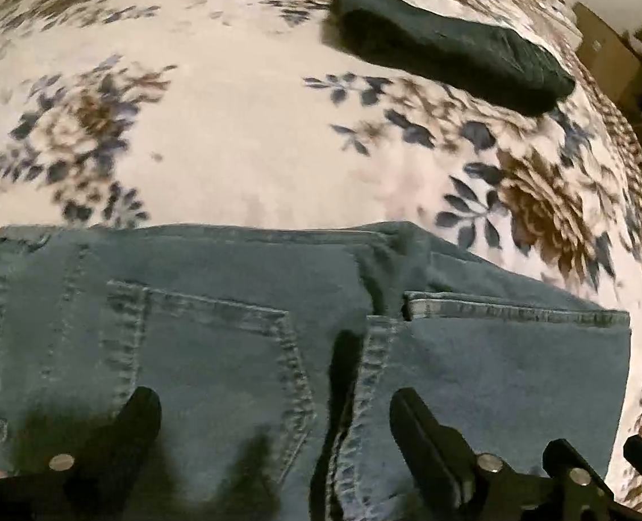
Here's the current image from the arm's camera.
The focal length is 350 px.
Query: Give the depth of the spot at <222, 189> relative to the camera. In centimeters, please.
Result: 23.6 cm
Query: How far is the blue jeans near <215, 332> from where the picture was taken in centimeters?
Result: 18.2 cm
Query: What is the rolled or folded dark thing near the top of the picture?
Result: A bundled dark piece of fabric
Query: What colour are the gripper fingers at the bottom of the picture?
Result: The gripper fingers are black.
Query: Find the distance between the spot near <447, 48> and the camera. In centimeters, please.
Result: 31.5 cm
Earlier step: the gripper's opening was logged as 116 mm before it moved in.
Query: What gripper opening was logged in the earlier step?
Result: The logged gripper opening was 116 mm.
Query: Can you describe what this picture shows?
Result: Black gripper fingers are over a pair of blue-grey jeans lying on a cream floral bed cover, with a rolled dark piece of fabric further back.
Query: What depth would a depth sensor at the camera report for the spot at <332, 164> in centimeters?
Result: 25.8 cm
